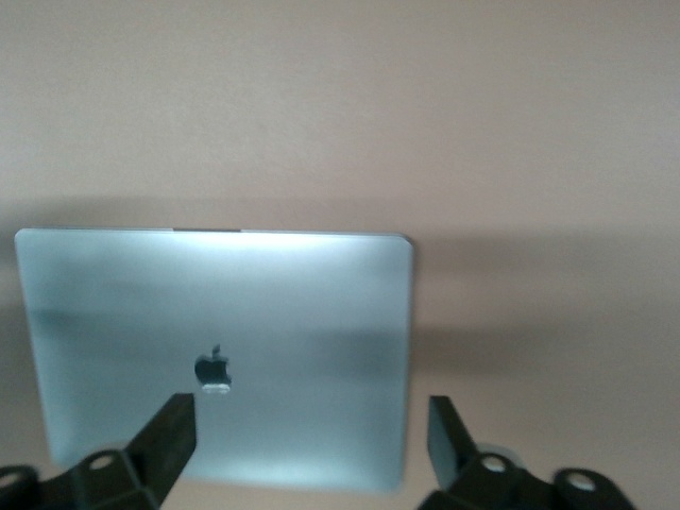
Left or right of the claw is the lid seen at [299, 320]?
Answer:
left
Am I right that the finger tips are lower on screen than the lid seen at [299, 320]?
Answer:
yes
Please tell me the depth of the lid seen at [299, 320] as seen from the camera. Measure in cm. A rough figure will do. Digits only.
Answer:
32
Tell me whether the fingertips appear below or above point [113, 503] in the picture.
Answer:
above
